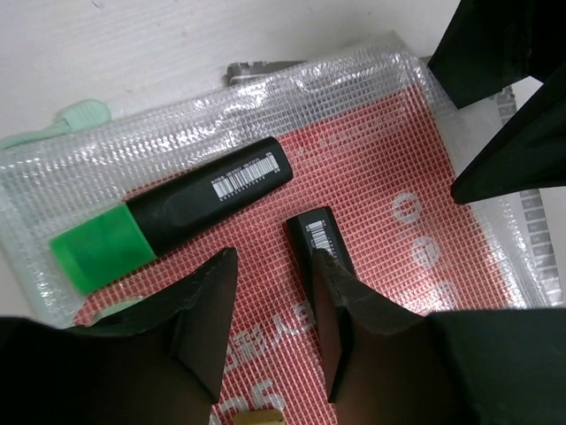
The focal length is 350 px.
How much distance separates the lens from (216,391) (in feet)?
0.346

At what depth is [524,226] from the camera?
0.718 feet

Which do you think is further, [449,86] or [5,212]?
[449,86]

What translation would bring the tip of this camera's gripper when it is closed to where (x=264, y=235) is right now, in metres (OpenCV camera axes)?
(-0.004, -0.008, 0.022)

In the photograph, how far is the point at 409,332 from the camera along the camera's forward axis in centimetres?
3.9

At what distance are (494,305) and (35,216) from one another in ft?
0.782

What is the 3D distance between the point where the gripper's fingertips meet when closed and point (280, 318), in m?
0.039

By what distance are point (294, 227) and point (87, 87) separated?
0.117 m

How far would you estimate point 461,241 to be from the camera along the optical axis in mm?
196

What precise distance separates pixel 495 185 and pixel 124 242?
159mm

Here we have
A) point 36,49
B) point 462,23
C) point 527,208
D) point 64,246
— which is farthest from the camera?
point 527,208

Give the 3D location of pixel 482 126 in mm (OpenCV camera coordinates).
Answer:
(120, -56, 210)

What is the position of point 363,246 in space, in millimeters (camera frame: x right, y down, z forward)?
(41, 15, 183)

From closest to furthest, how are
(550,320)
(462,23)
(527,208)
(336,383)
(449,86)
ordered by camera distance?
(550,320) < (336,383) < (462,23) < (449,86) < (527,208)

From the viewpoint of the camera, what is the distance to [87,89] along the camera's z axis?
0.160 meters

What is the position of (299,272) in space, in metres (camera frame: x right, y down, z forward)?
(0.007, 0.027, 0.172)

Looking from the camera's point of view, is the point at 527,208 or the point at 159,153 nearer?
the point at 159,153

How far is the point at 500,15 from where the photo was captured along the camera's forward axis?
0.175m

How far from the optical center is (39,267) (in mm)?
145

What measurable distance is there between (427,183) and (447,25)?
142 mm

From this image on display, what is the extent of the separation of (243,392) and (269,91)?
0.503 feet

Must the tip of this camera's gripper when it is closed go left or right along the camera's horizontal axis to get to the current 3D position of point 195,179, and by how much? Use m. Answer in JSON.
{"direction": "left", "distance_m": 0.034}

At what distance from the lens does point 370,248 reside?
0.606ft

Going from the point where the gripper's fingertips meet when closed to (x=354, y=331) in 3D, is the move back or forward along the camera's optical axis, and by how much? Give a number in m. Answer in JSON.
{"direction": "back", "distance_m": 0.089}

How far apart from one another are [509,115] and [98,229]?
237 millimetres

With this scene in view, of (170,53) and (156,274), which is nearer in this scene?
(156,274)

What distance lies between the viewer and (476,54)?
0.188m
